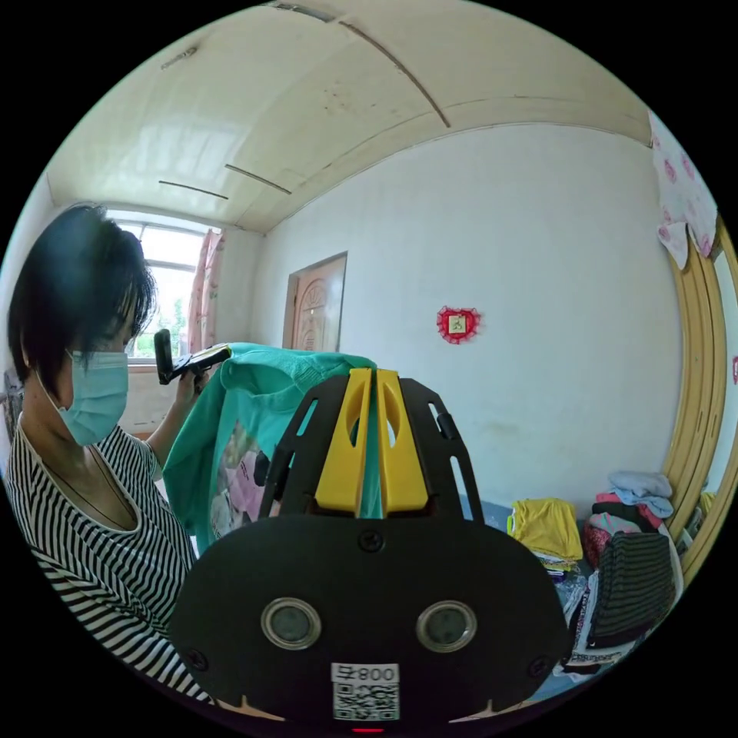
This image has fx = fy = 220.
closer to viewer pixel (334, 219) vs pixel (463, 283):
pixel (463, 283)
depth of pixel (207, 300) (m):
2.91
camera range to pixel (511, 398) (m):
1.28
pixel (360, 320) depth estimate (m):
2.07
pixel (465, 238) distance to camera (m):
1.36
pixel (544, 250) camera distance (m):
1.03
